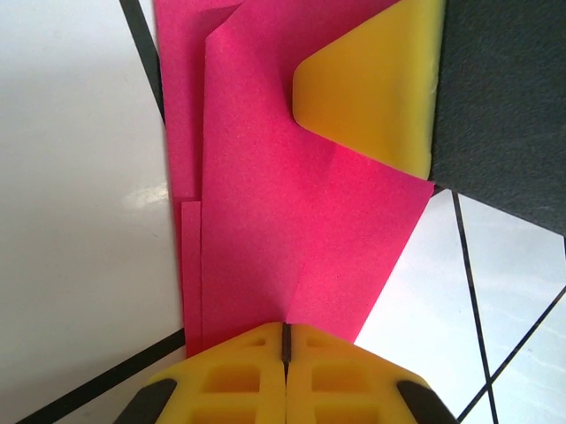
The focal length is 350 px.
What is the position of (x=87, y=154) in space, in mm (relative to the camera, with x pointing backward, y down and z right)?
(-70, -12, -39)

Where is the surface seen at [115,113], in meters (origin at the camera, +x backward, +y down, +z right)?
(-0.072, -0.021, -0.034)

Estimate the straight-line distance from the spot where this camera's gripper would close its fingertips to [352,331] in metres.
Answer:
0.028

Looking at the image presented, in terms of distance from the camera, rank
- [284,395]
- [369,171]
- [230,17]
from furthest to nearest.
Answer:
[369,171]
[230,17]
[284,395]

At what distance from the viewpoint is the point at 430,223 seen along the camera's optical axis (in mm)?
132

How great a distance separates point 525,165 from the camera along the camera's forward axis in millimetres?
62

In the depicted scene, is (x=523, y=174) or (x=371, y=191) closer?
(x=523, y=174)

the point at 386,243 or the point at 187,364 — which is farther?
the point at 386,243

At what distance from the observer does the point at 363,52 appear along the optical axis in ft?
0.232

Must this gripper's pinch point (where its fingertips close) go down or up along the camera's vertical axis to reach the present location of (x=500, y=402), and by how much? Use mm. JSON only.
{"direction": "down", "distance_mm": 58}

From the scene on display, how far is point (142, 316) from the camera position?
77mm

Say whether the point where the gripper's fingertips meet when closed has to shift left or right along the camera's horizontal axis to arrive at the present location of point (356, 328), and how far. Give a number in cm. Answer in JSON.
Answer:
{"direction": "right", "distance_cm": 2.3}

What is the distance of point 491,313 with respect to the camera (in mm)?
161

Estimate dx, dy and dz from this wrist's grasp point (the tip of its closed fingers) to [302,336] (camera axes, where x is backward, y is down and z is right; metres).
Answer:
(0.011, -0.005, 0.003)

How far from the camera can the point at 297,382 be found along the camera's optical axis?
0.210 feet

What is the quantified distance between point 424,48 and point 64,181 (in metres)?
0.072

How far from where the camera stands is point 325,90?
3.17 inches

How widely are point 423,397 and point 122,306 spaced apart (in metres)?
0.061

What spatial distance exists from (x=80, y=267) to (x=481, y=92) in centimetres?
8.3

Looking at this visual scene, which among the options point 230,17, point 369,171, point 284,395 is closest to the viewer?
point 284,395

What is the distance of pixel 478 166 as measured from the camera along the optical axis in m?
0.065

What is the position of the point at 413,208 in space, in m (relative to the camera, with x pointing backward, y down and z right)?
(-0.123, -0.002, 0.047)

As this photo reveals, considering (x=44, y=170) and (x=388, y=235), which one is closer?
(x=44, y=170)

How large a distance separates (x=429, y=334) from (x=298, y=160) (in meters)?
0.090

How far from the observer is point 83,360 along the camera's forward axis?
0.233 ft
